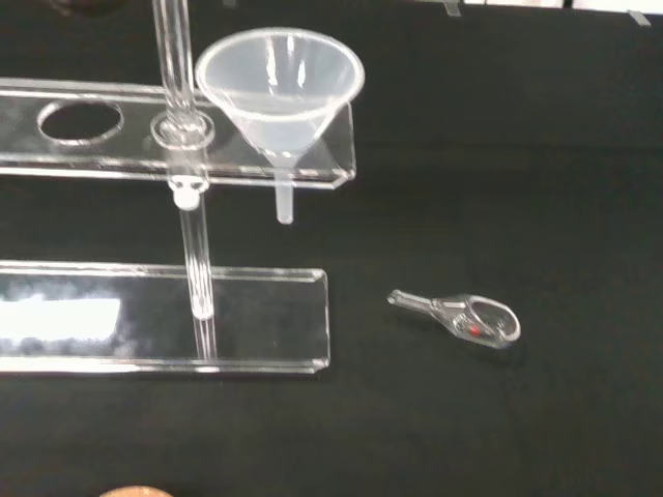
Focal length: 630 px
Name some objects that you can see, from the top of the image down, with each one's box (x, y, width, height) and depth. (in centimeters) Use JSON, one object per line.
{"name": "clear acrylic rack", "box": [0, 0, 355, 375], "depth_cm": 50.0}
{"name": "clear glass tube", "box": [153, 0, 46, 131], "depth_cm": 32.3}
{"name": "clear plastic funnel", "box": [196, 28, 169, 196], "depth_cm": 36.7}
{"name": "clear glass tube", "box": [180, 191, 37, 168], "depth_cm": 41.7}
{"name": "small clear glass scoop", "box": [387, 290, 134, 59], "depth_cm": 51.0}

